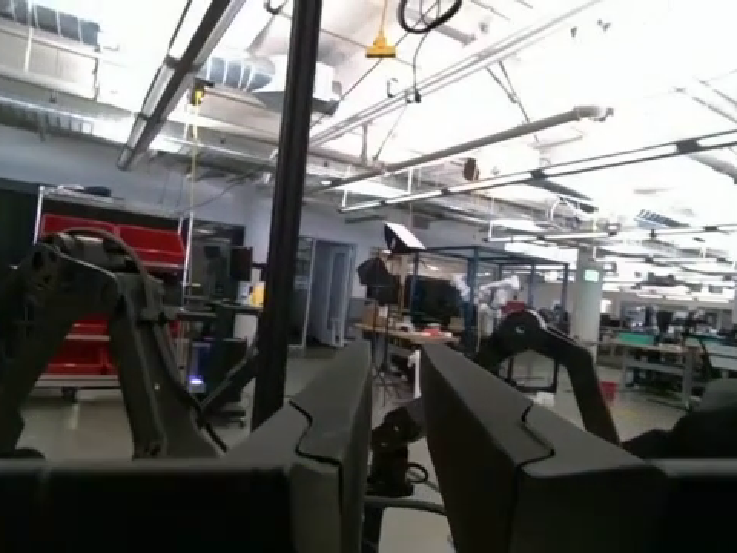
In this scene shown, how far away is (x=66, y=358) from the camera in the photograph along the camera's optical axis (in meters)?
3.853

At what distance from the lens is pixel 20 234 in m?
3.798

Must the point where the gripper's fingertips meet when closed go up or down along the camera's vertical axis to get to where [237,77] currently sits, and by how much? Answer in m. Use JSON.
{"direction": "up", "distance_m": 1.443}

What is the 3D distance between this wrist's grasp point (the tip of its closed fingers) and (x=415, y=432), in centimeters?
77.6

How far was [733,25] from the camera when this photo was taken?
114.97 inches

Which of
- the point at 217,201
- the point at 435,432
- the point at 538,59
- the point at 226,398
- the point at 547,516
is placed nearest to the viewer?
the point at 547,516

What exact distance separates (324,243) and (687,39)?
3.630 meters

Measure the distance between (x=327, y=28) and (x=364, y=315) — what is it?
9.789ft

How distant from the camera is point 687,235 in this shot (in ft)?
16.997

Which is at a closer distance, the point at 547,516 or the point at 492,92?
the point at 547,516

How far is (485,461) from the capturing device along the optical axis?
6.9cm

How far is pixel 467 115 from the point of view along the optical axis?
4.216 meters

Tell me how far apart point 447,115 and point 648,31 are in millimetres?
1597

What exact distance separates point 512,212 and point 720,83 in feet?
7.690

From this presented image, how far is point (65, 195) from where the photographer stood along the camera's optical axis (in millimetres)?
4050

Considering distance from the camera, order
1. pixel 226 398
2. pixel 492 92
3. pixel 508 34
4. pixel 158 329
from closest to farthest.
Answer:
pixel 158 329, pixel 226 398, pixel 508 34, pixel 492 92

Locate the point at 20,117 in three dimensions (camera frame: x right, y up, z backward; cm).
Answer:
(-305.4, 139.4, -423.4)

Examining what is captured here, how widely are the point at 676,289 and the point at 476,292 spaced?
2.000 metres

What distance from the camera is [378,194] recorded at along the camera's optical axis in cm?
552.6

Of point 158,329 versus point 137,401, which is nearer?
point 137,401

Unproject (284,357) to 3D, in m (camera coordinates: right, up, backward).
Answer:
(-0.126, -0.120, -0.738)

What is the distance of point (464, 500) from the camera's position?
0.079 metres

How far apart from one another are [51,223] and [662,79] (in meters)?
4.574

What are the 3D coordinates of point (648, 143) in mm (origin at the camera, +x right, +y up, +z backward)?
(2220, 1053, -4001)

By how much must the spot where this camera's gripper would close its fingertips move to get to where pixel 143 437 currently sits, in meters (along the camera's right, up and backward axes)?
(-0.190, -0.111, -0.286)

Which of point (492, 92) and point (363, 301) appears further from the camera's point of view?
point (363, 301)

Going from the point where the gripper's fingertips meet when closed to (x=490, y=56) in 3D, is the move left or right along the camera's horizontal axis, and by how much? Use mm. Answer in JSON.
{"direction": "right", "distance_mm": 755}
